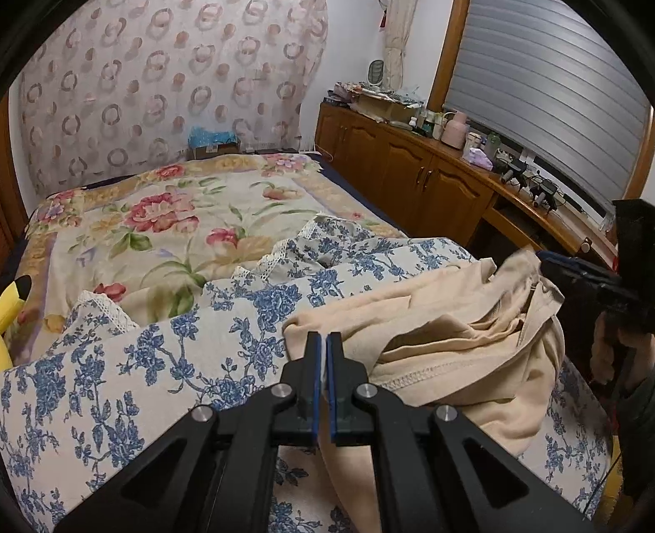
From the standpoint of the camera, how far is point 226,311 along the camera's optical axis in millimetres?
190

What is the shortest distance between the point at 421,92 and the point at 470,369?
2006mm

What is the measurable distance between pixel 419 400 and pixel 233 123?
1934mm

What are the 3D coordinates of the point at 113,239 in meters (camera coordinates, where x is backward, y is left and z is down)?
(-0.584, 0.664, -0.089)

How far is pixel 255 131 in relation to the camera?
1.654 m

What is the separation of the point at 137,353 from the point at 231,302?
9.0 centimetres

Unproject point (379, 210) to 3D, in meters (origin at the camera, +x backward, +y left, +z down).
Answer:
(-1.027, -0.215, -0.230)

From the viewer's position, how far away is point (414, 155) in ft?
4.234

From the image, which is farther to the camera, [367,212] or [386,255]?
[367,212]

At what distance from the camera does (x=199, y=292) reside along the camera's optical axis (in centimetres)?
49.7

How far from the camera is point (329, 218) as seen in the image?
787mm

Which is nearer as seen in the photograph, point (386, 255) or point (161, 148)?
point (386, 255)

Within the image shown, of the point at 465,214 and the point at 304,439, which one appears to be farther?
the point at 465,214

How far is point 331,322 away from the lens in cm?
17.3

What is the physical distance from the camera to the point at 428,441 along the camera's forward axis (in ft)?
0.193

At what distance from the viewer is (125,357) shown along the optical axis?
0.138m

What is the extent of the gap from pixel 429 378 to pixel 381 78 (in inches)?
88.49

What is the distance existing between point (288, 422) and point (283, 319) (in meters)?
0.135

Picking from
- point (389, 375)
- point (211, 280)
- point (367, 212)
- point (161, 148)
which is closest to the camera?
point (389, 375)

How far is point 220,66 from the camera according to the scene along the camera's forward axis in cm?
121.3

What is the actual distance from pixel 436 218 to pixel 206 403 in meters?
1.367

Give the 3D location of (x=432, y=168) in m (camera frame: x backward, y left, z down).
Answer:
(-1.218, -0.563, -0.527)

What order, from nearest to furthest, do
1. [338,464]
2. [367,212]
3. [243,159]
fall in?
[338,464] → [367,212] → [243,159]
